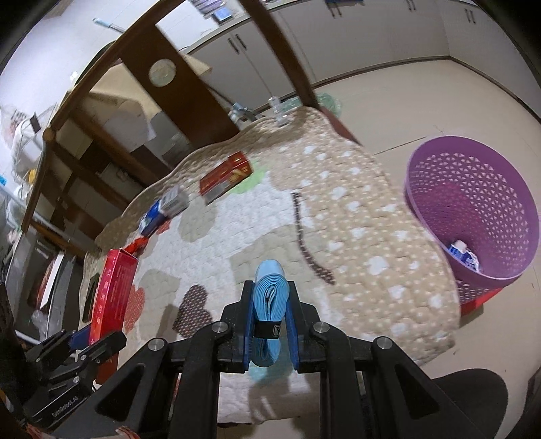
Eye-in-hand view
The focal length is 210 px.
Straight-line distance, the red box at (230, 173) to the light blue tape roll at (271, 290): 24.1 centimetres.
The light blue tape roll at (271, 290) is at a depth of 10.1 centimetres.
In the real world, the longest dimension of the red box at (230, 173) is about 8.9 centimetres.
